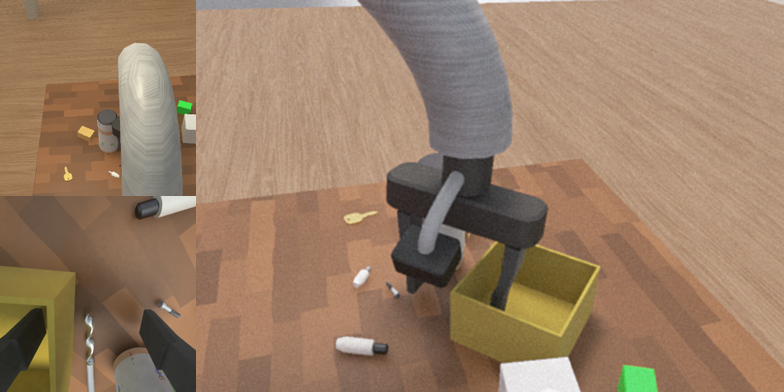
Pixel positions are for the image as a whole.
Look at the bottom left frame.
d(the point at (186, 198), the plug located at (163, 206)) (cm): 1.5
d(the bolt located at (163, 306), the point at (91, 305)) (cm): 6.6
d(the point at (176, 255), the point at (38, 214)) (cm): 11.4
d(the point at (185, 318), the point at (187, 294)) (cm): 2.6
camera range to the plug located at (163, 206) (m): 0.076
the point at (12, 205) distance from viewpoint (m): 0.083
